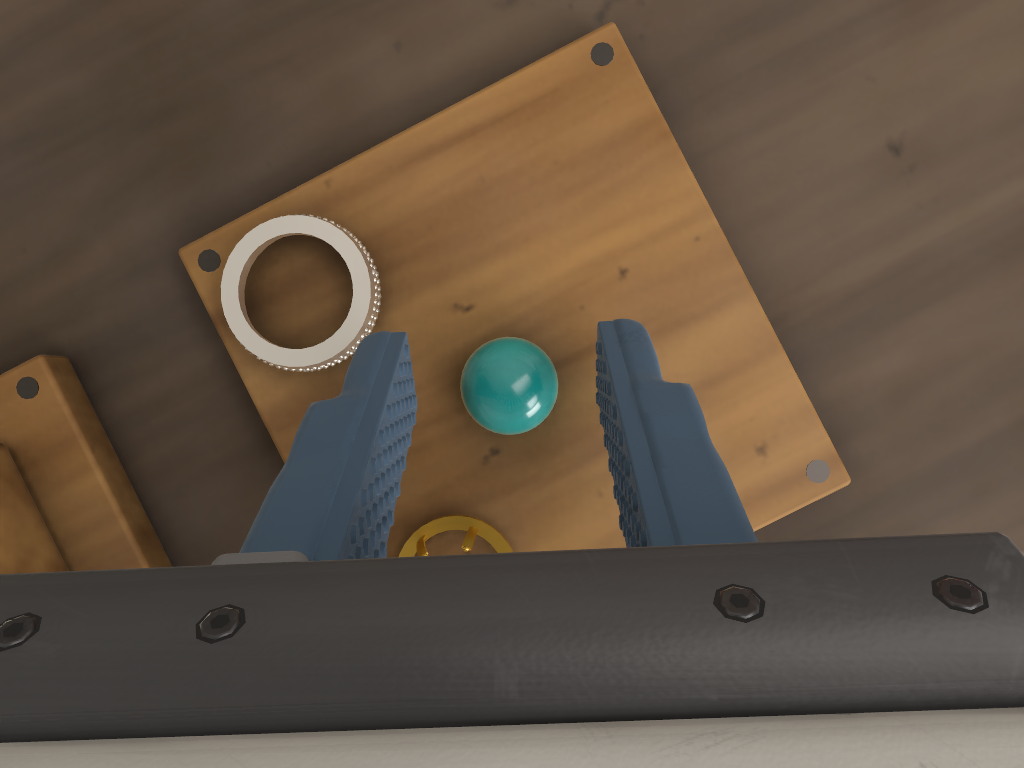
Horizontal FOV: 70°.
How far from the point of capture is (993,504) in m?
0.196

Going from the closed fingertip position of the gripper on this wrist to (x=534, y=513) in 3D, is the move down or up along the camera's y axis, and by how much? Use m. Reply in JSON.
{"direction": "down", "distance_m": 0.038}

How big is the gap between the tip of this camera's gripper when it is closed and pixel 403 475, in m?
0.047

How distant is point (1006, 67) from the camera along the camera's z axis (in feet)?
0.642

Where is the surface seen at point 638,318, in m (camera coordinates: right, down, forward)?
(0.033, -0.017, 0.187)

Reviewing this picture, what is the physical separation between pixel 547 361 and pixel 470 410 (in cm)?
2.2

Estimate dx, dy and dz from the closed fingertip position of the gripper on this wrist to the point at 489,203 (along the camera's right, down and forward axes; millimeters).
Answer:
(-4, -43, 25)

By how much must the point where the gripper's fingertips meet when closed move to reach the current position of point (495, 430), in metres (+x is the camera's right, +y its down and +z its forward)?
(-0.002, 0.016, 0.012)

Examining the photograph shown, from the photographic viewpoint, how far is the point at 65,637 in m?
0.071

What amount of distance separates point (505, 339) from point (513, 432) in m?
0.023

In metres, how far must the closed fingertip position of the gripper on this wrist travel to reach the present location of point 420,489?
0.047

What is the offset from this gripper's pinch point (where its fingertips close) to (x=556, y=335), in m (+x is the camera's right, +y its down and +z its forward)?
(0.013, -0.008, 0.024)

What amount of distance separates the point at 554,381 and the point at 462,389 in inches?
0.88

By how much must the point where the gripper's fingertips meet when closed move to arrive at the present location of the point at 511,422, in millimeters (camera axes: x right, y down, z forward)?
(2, 13, 8)

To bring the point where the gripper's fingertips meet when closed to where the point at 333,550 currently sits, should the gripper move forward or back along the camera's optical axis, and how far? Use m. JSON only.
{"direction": "back", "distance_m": 0.065}

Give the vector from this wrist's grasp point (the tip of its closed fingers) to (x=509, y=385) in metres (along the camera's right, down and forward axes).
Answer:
(0.001, 0.005, 0.006)

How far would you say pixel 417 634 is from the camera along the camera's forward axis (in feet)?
0.225

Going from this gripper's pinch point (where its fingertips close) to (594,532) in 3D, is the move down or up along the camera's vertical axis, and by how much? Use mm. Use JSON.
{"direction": "down", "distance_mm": 43}

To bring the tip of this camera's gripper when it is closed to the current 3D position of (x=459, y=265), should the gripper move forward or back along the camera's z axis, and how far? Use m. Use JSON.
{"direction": "forward", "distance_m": 0.025}

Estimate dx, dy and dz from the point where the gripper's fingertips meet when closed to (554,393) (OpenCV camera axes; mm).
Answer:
(12, 7, 11)
